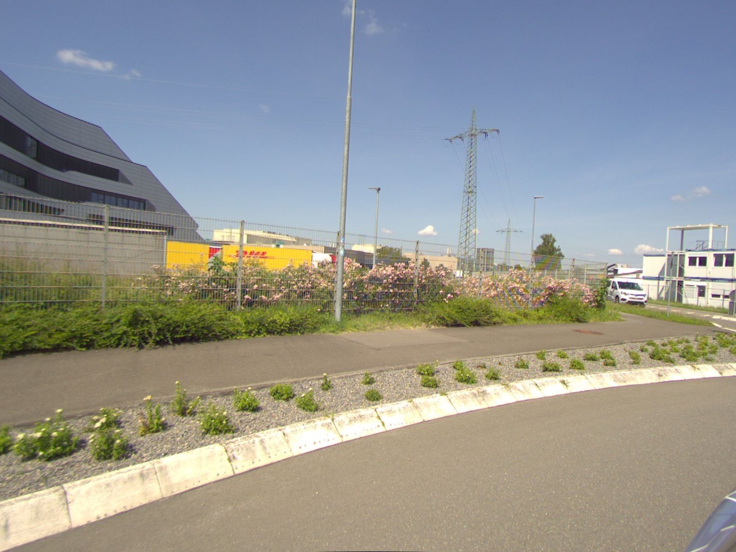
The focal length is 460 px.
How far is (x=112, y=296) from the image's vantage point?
731cm

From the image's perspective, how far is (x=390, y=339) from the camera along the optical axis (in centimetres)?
844

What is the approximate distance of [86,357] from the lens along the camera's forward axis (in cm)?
591

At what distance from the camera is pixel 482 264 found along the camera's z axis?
12844 mm

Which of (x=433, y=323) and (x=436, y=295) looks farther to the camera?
(x=436, y=295)

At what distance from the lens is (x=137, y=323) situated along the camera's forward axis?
6774mm

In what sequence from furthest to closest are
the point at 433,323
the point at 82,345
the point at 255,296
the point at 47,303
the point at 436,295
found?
the point at 436,295 → the point at 433,323 → the point at 255,296 → the point at 47,303 → the point at 82,345

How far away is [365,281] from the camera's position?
1050 centimetres

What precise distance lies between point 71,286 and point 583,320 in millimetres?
13529

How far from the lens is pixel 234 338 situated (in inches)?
298

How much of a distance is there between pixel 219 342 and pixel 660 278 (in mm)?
60668

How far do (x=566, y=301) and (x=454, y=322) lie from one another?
5.85 m

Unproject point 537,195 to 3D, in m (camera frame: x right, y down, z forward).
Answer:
(13.84, -6.33, 37.00)

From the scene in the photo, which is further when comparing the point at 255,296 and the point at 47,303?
the point at 255,296

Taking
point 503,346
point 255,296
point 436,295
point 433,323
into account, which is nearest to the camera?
point 503,346

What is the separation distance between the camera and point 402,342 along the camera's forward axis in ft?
26.6

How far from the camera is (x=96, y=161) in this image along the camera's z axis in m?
74.9

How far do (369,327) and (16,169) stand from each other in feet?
211

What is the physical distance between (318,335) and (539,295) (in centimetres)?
924

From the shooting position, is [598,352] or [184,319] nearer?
[184,319]

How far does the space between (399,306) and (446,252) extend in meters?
1.95

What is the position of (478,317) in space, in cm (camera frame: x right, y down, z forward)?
(270, 97, 1118)

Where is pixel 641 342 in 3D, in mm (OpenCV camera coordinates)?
(6272, 1462, 10401)
